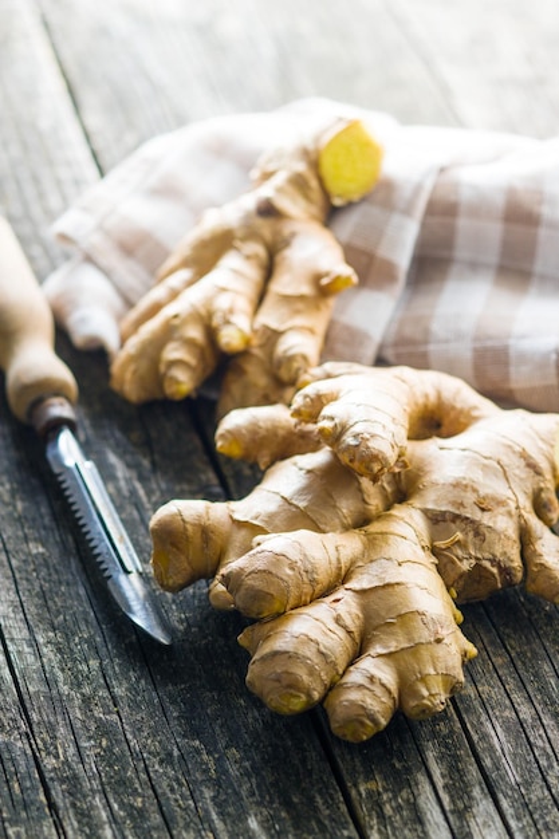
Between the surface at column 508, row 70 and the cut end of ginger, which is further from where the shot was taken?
surface at column 508, row 70
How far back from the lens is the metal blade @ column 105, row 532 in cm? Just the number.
50.0
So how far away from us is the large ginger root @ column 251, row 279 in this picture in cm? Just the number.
55.9
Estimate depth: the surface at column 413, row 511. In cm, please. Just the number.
48.2
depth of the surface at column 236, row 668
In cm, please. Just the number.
47.5
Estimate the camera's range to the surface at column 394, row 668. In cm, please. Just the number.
45.0
